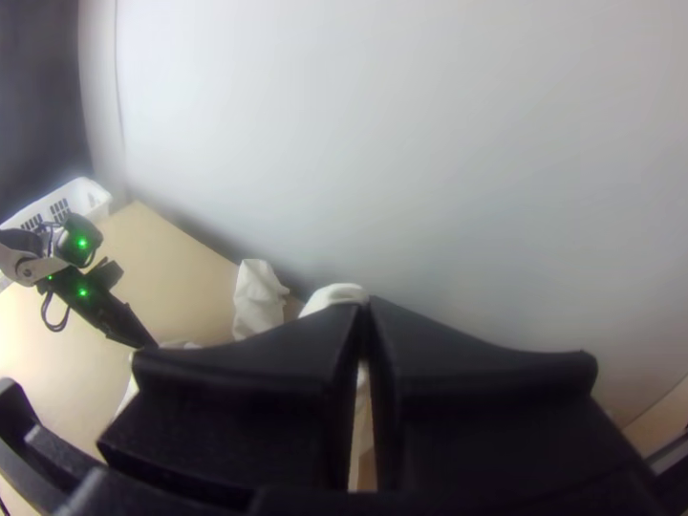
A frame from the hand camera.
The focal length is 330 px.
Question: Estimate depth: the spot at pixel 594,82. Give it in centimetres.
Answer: 29 cm

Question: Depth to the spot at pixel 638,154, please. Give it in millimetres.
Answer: 305 mm

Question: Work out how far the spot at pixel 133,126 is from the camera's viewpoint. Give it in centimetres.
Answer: 89 cm

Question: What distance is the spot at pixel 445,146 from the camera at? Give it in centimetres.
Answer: 46 cm

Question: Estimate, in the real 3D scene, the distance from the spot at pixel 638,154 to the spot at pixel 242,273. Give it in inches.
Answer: 28 in

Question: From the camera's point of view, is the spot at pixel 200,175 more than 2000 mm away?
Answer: No

